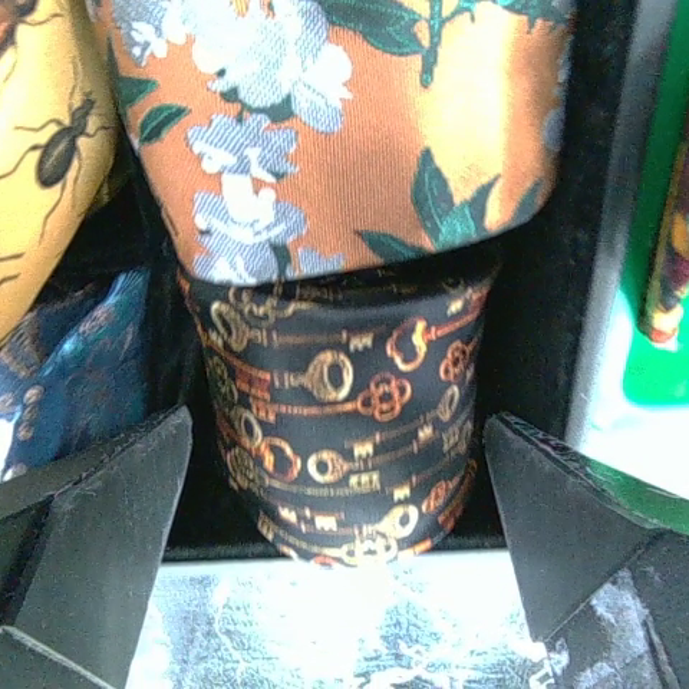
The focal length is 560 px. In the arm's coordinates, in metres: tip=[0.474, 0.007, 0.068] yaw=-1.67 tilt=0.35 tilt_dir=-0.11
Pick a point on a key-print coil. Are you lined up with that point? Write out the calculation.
Key-print coil: at (339, 416)
Going straight down, the gripper lands at: (333, 422)
Error right in the image ≈ 0.002 m
Error up in the image ≈ 0.023 m
Image right, in the arm's axes = (cos(yaw), sin(yaw)) = (cos(-1.67), sin(-1.67)) = (-0.099, -0.995)
Image up, in the arm's axes = (-sin(yaw), cos(yaw)) = (0.995, -0.099)
Move = error right · image right + error up · image up = 0.002 · (-0.099, -0.995) + 0.023 · (0.995, -0.099) = (0.023, -0.004) m
Goal = tip + move = (0.474, 0.007) + (0.023, -0.004) = (0.497, 0.003) m
Length of the move = √(0.023² + (-0.004)²) = 0.023 m
Lined up (within 0.02 m)? 0.023 ≥ 0.02, so no
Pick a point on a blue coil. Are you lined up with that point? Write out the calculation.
Blue coil: at (36, 388)
Going straight down, the gripper lands at: (333, 422)
Error right in the image ≈ -0.060 m
Error up in the image ≈ 0.027 m
Image right, in the arm's axes = (cos(yaw), sin(yaw)) = (cos(-1.67), sin(-1.67)) = (-0.099, -0.995)
Image up, in the arm's axes = (-sin(yaw), cos(yaw)) = (0.995, -0.099)
Move = error right · image right + error up · image up = -0.060 · (-0.099, -0.995) + 0.027 · (0.995, -0.099) = (0.033, 0.057) m
Goal = tip + move = (0.474, 0.007) + (0.033, 0.057) = (0.507, 0.064) m
Length of the move = √(0.033² + 0.057²) = 0.066 m
Lined up (within 0.02 m)? 0.066 ≥ 0.02, so no
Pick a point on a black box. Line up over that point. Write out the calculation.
Black box: at (597, 216)
Going straight down, the gripper lands at: (333, 422)
Error right in the image ≈ 0.045 m
Error up in the image ≈ 0.065 m
Image right, in the arm's axes = (cos(yaw), sin(yaw)) = (cos(-1.67), sin(-1.67)) = (-0.099, -0.995)
Image up, in the arm's axes = (-sin(yaw), cos(yaw)) = (0.995, -0.099)
Move = error right · image right + error up · image up = 0.045 · (-0.099, -0.995) + 0.065 · (0.995, -0.099) = (0.060, -0.051) m
Goal = tip + move = (0.474, 0.007) + (0.060, -0.051) = (0.534, -0.044) m
Length of the move = √(0.060² + (-0.051)²) = 0.079 m
Lined up to begin with (within 0.02 m)? 0.079 ≥ 0.02, so no
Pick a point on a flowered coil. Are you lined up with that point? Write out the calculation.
Flowered coil: at (325, 129)
Going straight down, the gripper lands at: (333, 422)
Error right in the image ≈ -0.001 m
Error up in the image ≈ 0.078 m
Image right, in the arm's axes = (cos(yaw), sin(yaw)) = (cos(-1.67), sin(-1.67)) = (-0.099, -0.995)
Image up, in the arm's axes = (-sin(yaw), cos(yaw)) = (0.995, -0.099)
Move = error right · image right + error up · image up = -0.001 · (-0.099, -0.995) + 0.078 · (0.995, -0.099) = (0.078, -0.007) m
Goal = tip + move = (0.474, 0.007) + (0.078, -0.007) = (0.552, 0.000) m
Length of the move = √(0.078² + (-0.007)²) = 0.078 m
Lined up (within 0.02 m)? 0.078 ≥ 0.02, so no
